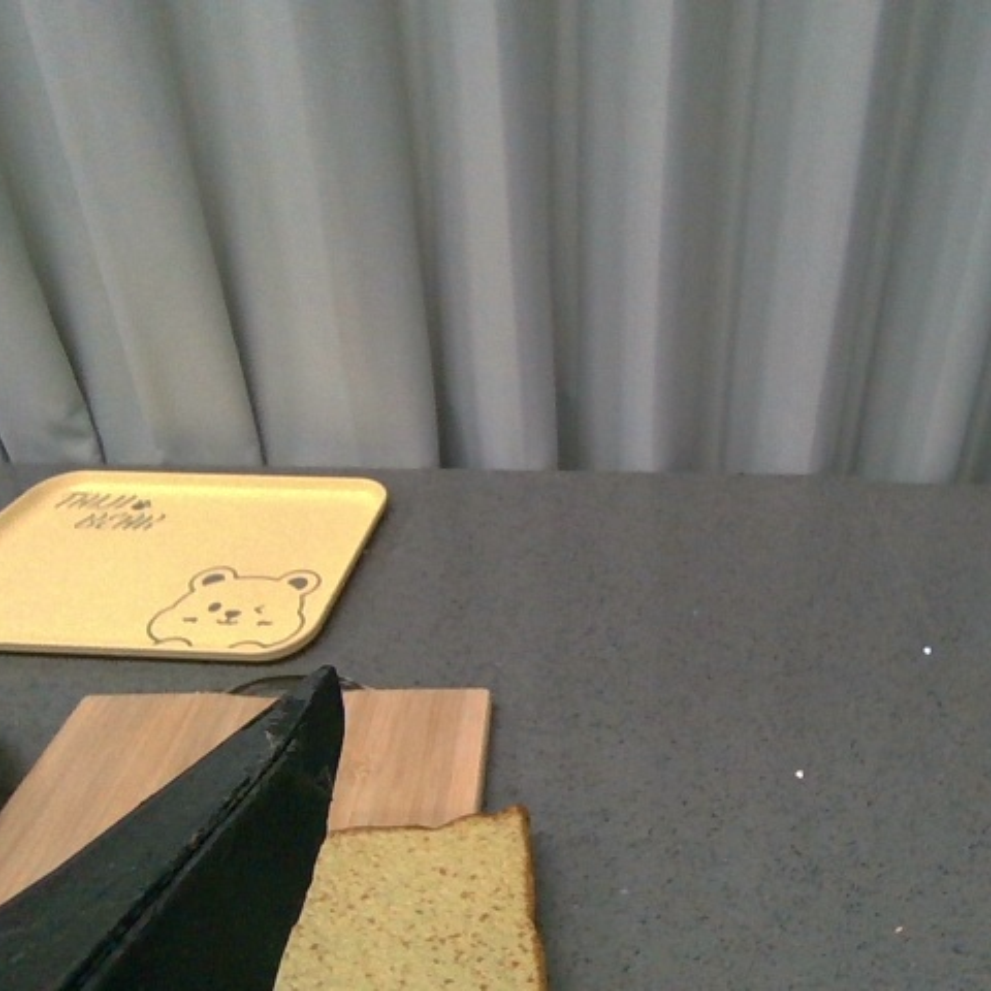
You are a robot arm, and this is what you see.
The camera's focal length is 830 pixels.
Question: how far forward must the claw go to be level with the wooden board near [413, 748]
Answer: About 0.24 m

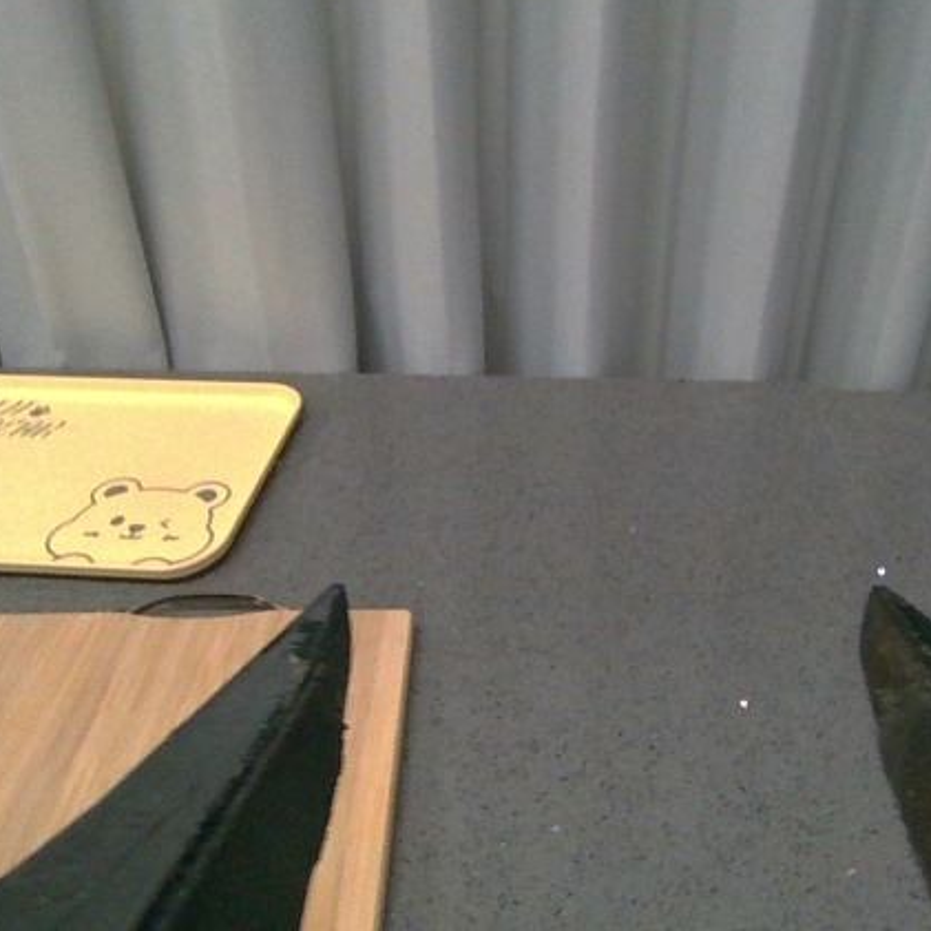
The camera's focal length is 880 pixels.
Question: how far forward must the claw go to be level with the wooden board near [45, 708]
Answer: About 0.22 m

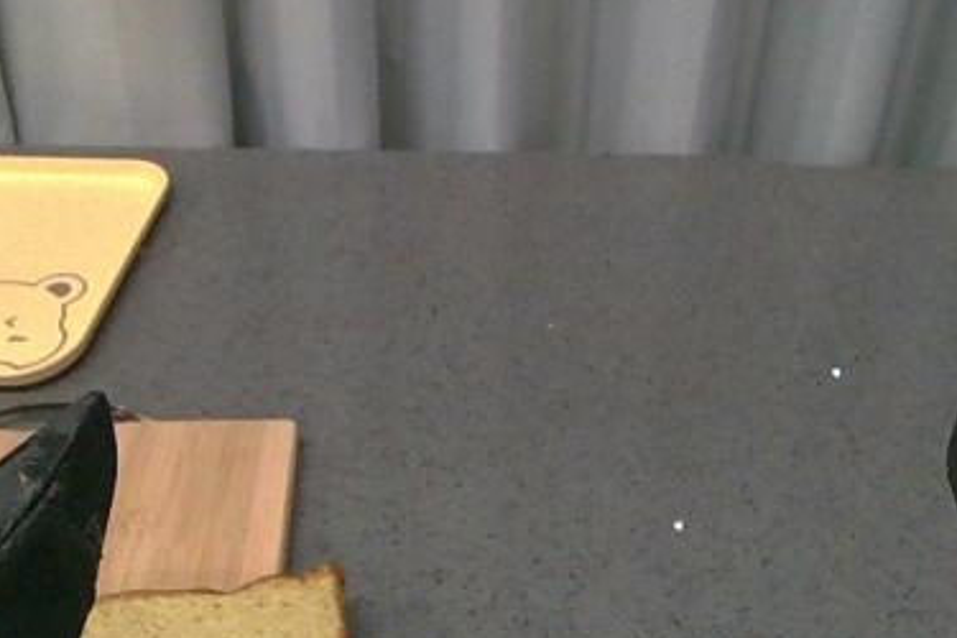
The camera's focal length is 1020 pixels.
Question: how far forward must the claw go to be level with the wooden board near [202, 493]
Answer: About 0.24 m

